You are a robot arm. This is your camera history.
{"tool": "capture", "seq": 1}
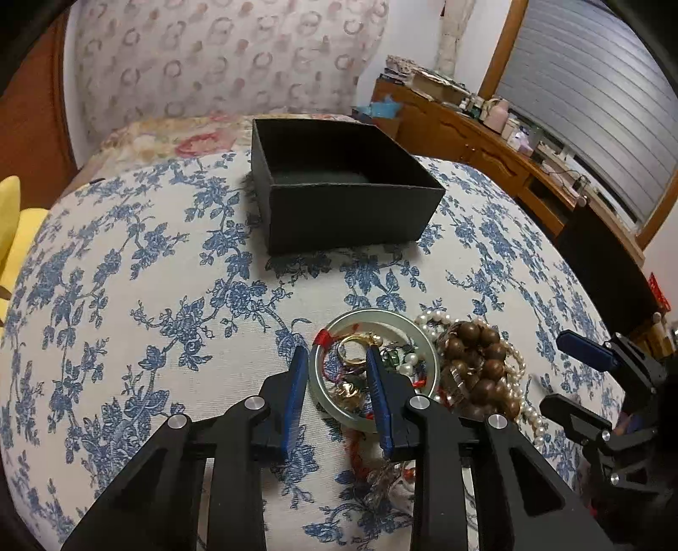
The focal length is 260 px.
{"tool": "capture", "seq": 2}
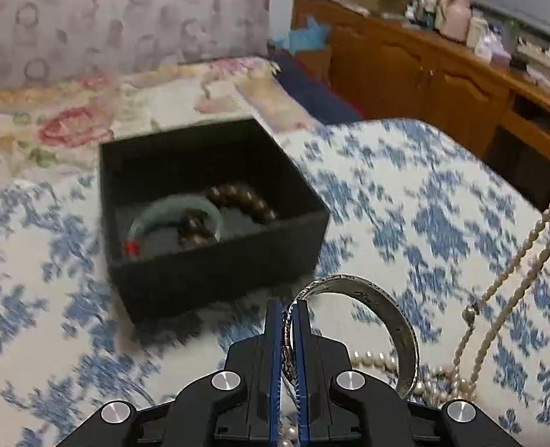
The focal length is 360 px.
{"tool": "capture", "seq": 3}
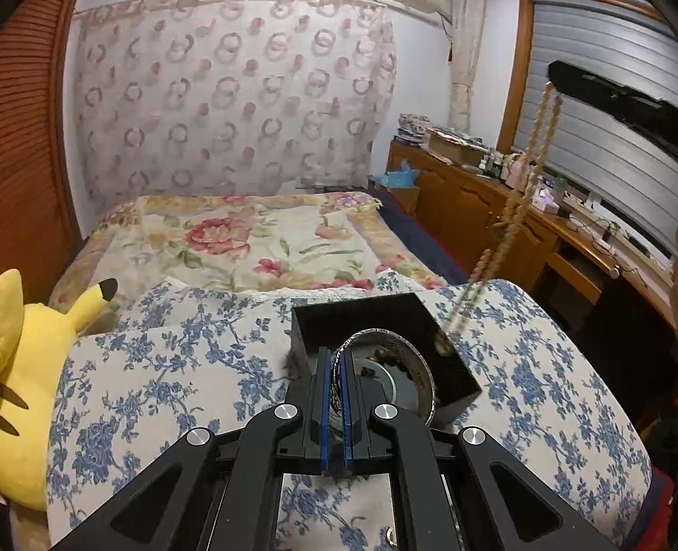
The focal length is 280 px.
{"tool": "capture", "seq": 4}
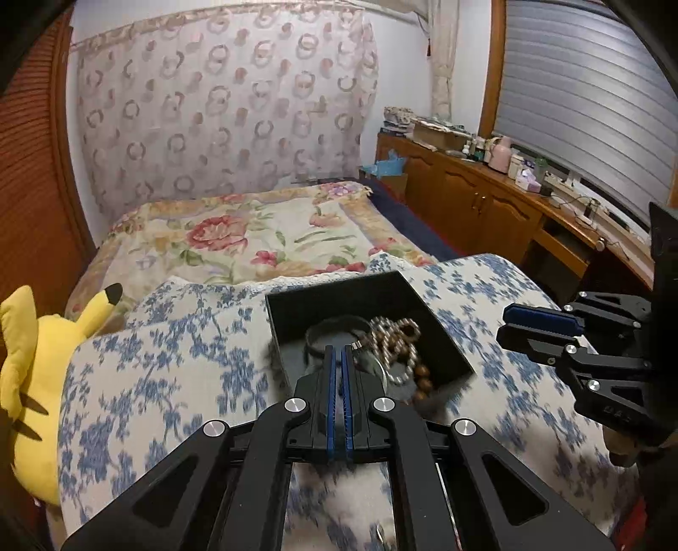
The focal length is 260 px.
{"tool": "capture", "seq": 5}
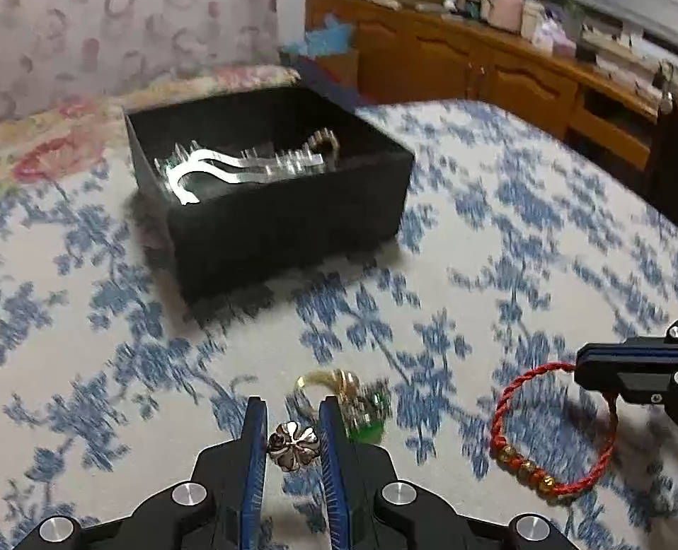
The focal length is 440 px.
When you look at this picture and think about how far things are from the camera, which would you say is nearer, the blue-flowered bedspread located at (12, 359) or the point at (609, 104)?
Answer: the blue-flowered bedspread located at (12, 359)
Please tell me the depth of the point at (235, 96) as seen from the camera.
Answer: approximately 27.2 centimetres
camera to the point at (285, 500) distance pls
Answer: approximately 13.7 centimetres
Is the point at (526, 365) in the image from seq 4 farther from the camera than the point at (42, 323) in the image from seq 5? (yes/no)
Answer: yes
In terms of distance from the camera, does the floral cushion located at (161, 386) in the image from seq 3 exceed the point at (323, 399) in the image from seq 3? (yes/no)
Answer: yes
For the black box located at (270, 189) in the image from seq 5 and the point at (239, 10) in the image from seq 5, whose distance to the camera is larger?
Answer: the point at (239, 10) in the image from seq 5
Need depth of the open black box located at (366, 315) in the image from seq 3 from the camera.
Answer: approximately 27.6 centimetres
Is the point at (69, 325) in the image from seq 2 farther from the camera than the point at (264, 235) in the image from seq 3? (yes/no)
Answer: no
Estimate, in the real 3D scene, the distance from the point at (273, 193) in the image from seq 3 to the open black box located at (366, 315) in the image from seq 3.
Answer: approximately 193.9 centimetres
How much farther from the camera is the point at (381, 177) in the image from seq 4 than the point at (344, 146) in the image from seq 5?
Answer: 143.5 centimetres
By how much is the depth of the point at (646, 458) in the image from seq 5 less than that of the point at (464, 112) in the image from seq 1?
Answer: 115.4 centimetres
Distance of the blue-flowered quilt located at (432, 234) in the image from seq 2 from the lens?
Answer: approximately 28.6 centimetres
